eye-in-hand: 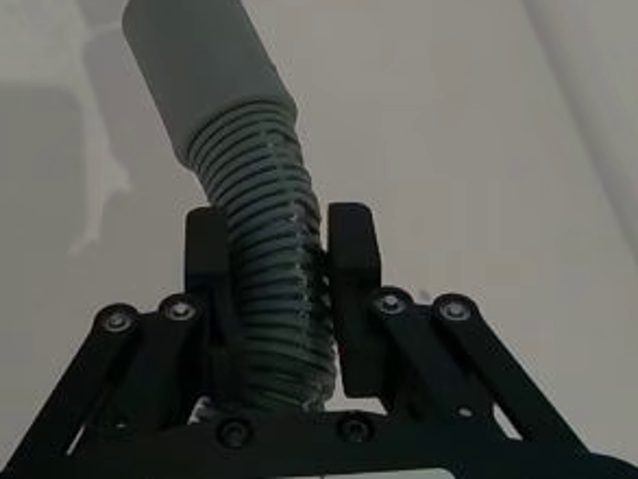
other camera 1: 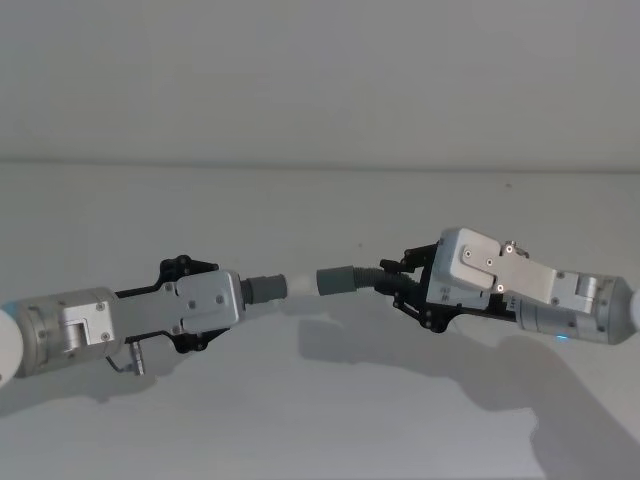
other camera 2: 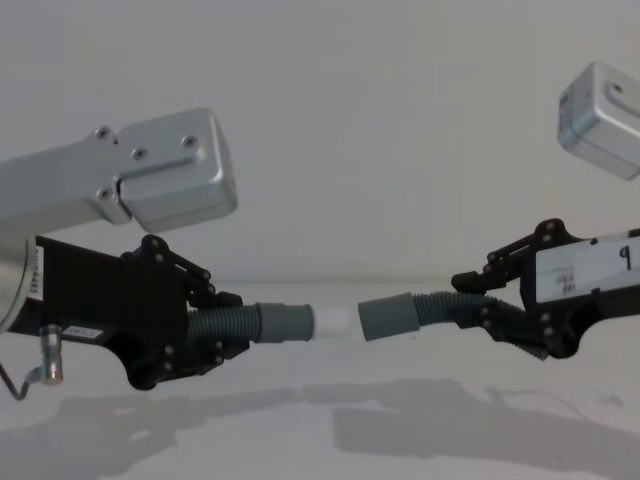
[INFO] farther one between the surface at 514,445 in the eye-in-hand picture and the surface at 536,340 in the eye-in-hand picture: surface at 536,340 in the eye-in-hand picture
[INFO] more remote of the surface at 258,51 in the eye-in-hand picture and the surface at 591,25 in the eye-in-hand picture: surface at 591,25 in the eye-in-hand picture
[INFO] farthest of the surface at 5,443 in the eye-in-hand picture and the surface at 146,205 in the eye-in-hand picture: surface at 146,205 in the eye-in-hand picture
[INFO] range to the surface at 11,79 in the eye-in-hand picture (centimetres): 22
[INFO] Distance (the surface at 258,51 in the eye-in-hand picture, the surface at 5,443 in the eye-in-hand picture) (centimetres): 11
